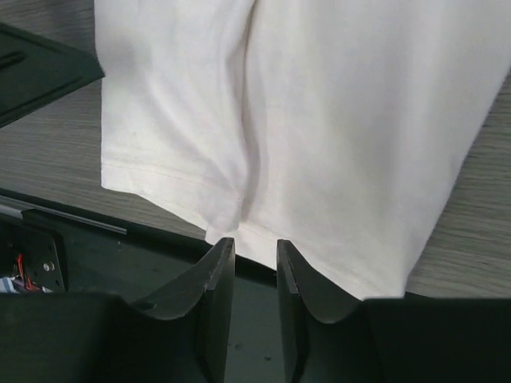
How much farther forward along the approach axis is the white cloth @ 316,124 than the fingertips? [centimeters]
6.9
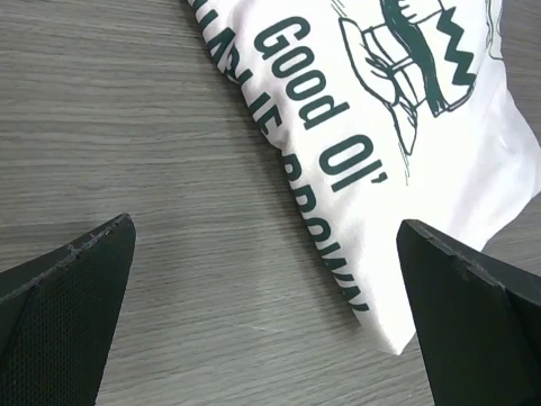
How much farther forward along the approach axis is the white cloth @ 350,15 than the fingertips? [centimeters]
13.3
